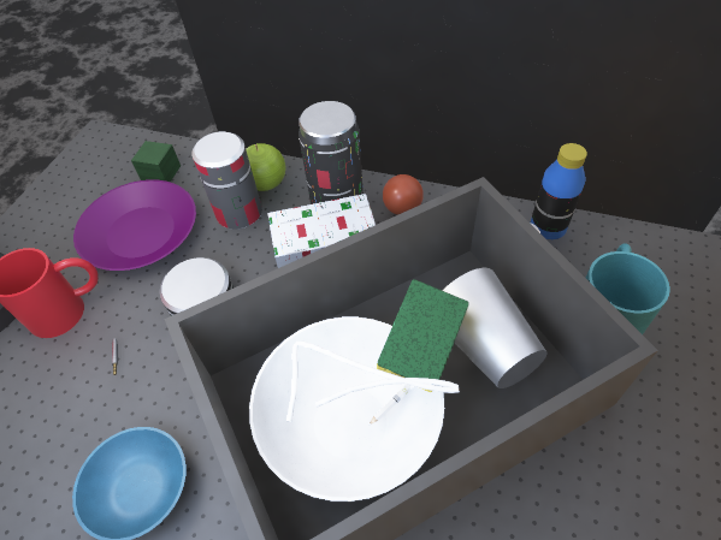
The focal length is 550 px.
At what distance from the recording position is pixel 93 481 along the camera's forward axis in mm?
550

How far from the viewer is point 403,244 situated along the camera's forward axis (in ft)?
2.075

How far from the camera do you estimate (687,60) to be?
0.884 metres

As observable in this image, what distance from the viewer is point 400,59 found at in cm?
104.2

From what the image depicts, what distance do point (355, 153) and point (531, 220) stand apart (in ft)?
0.826

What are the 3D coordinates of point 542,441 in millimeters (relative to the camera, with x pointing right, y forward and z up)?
(176, 533, -167)

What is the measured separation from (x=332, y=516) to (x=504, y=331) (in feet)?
0.814

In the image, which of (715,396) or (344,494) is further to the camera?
(715,396)

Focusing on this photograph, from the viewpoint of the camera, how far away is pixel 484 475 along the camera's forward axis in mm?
511

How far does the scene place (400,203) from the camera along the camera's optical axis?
72.8cm

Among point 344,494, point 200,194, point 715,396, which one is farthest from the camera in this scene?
point 200,194

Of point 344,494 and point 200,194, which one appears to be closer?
point 344,494

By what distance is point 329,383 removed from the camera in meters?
0.608

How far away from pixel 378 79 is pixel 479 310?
677mm

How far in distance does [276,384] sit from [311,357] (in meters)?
0.049

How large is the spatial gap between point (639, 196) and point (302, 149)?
768 millimetres

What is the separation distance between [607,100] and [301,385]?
75.8cm

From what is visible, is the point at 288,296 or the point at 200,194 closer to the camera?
the point at 288,296

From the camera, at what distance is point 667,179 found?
1.065 metres

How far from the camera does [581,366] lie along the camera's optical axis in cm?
59.3

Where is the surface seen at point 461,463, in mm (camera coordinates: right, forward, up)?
(81, 440, -155)

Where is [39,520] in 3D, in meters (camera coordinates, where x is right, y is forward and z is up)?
(-0.321, 0.545, -0.250)

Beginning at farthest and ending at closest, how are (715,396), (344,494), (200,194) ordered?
(200,194) → (715,396) → (344,494)
